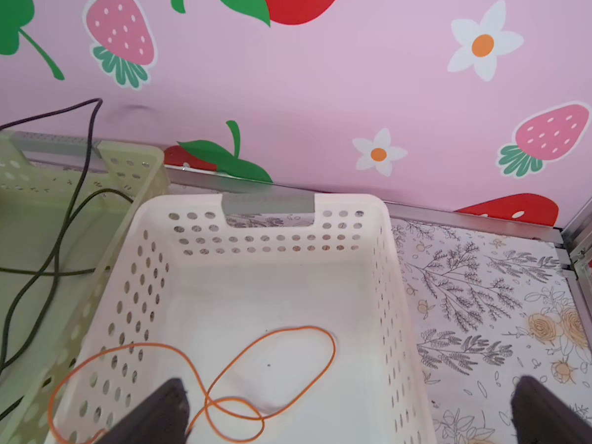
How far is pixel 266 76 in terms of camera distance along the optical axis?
346 mm

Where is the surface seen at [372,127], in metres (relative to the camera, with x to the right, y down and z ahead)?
(0.086, -0.098, 0.356)

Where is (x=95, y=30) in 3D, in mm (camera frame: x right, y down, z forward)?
(-194, -179, 360)

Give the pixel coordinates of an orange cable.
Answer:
(207, 400)

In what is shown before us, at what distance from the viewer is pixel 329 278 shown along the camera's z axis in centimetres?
33.8

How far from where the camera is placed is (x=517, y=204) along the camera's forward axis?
37.9cm

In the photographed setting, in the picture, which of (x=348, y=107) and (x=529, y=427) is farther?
(x=348, y=107)

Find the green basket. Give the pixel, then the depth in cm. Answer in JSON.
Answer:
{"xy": [127, 161], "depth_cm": 34.8}

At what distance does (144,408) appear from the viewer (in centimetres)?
9.0

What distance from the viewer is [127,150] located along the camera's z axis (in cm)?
33.9

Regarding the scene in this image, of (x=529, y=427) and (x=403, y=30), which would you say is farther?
(x=403, y=30)

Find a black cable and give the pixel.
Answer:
[34, 274]

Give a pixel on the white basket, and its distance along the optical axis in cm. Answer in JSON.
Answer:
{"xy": [358, 207], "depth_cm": 29.7}

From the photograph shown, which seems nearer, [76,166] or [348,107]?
[348,107]

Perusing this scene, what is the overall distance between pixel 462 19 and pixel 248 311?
12.10 inches

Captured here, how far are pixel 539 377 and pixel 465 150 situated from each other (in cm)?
22.1

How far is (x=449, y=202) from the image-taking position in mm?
404

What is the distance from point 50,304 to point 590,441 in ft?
1.275

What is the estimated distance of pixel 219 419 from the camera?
0.897 ft

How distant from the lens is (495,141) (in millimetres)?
327

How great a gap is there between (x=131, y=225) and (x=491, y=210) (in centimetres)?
39.4
